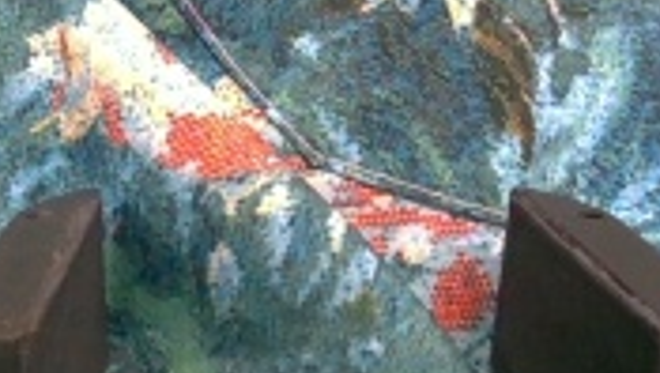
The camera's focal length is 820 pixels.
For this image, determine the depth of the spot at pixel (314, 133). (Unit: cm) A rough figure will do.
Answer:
approximately 12 cm
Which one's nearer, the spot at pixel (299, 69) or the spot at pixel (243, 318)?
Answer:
the spot at pixel (243, 318)
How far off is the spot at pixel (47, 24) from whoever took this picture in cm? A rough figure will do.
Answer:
approximately 12 cm
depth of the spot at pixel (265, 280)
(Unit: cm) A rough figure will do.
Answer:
approximately 9 cm
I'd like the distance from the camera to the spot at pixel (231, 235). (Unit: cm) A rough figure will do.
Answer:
approximately 9 cm
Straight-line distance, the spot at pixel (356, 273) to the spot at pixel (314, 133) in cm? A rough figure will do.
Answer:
approximately 4 cm
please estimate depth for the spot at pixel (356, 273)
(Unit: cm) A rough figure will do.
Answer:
approximately 9 cm
